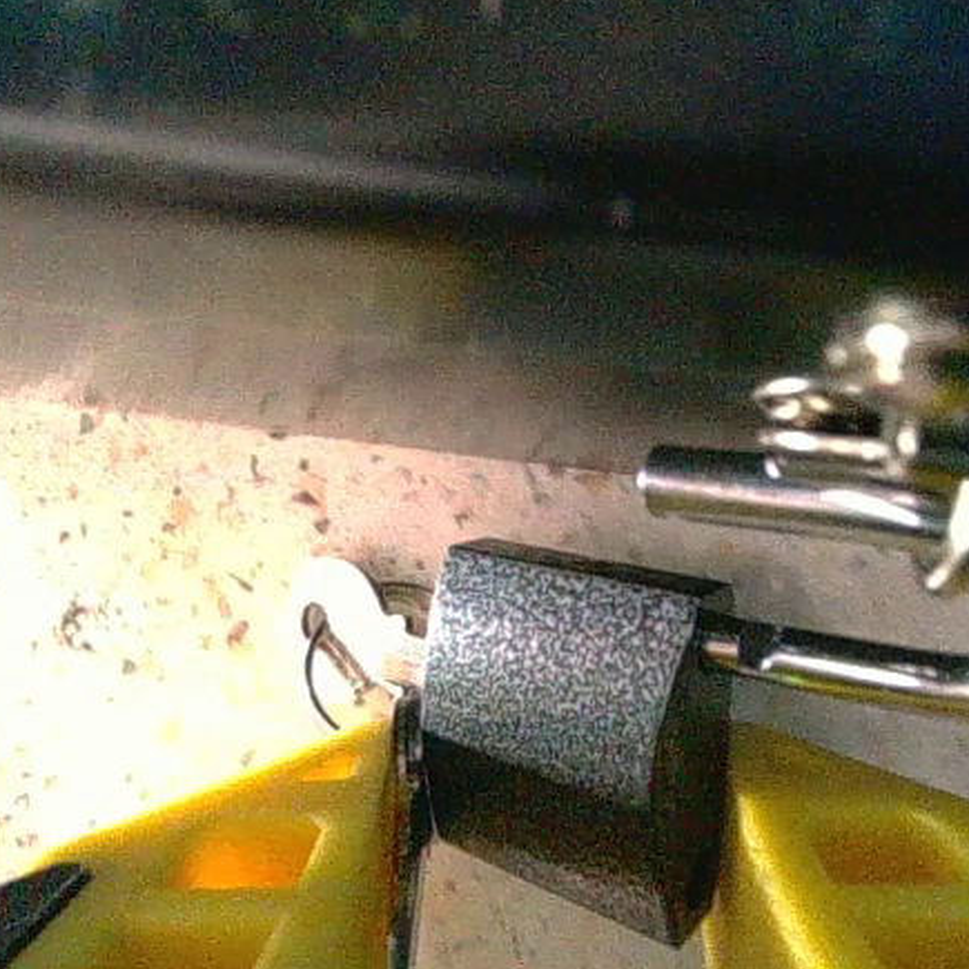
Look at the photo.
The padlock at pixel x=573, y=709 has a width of 2.9 cm.
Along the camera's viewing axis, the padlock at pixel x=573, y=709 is 7.8 cm out.
